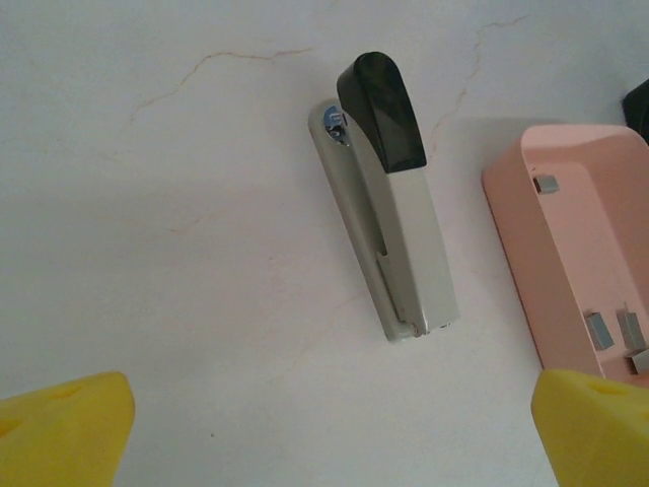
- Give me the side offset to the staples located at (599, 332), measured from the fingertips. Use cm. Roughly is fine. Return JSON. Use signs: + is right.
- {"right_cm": 18}
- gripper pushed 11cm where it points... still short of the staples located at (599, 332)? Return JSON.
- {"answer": true}
